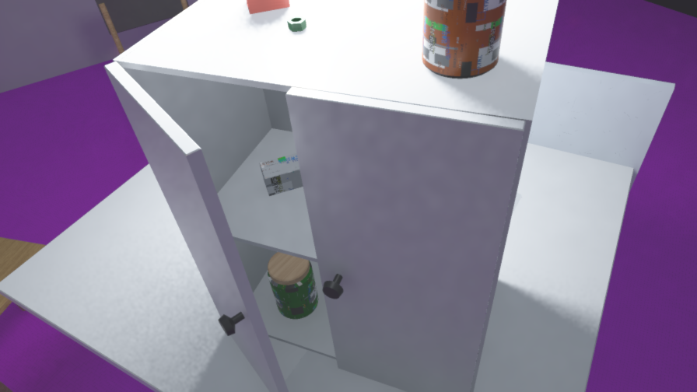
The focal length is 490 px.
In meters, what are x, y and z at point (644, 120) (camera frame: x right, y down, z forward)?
(0.647, -0.164, 1.063)

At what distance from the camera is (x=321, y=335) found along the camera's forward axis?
0.88 m

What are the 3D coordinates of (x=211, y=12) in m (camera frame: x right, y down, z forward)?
(-0.176, -0.235, 0.623)

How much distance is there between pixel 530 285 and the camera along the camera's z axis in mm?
930

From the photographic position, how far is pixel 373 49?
516 mm

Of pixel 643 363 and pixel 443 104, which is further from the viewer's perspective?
pixel 643 363

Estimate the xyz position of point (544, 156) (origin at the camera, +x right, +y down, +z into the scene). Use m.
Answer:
(0.485, -0.097, 1.199)

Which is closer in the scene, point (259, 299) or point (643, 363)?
point (259, 299)

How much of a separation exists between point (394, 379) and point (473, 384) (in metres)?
0.12

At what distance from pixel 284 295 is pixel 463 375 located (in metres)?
0.33

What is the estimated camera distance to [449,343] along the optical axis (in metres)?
0.65

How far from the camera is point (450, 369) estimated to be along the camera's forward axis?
2.283 feet

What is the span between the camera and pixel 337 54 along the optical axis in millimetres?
515

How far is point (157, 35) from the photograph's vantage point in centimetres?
58.5

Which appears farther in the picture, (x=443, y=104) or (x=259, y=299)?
(x=259, y=299)

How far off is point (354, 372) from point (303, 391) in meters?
0.09

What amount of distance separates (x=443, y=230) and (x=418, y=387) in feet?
1.23

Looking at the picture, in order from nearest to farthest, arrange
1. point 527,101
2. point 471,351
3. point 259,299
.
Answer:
point 527,101, point 471,351, point 259,299

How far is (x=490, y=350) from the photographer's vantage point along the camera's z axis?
84.1cm

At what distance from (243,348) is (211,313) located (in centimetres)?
16.3

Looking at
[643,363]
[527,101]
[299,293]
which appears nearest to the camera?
[527,101]

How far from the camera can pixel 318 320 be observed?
0.90 metres

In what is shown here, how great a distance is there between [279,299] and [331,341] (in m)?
0.12
